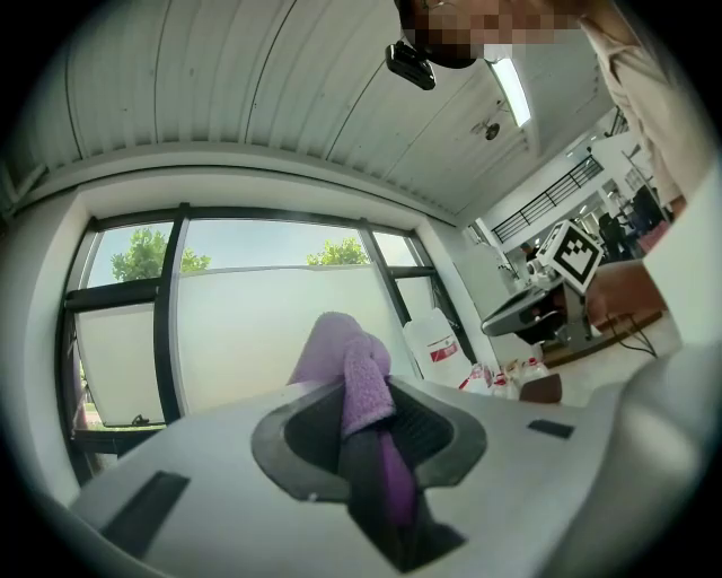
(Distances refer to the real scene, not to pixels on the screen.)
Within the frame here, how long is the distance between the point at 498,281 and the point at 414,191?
153.4cm

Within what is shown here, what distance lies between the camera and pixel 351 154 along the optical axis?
1340 millimetres

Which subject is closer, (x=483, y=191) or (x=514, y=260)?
(x=483, y=191)

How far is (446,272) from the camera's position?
80.12 inches

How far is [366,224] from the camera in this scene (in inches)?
68.94

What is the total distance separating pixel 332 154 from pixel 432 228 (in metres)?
1.493

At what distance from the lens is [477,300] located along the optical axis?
1800mm

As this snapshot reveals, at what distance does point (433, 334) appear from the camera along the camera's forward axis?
2.913ft

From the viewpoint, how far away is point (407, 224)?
6.985 ft

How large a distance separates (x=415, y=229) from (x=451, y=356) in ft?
6.194

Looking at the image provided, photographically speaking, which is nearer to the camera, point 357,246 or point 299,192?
point 299,192

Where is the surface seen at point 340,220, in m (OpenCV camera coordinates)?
(-0.231, -0.713, 1.649)

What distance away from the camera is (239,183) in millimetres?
940

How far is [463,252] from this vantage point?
2.366m

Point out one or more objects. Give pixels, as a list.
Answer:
- cloth (359, 378)

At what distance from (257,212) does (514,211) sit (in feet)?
21.278

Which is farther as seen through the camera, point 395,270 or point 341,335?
point 395,270

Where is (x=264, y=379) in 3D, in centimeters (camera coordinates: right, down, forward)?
(-57.1, 51.9, 84.5)
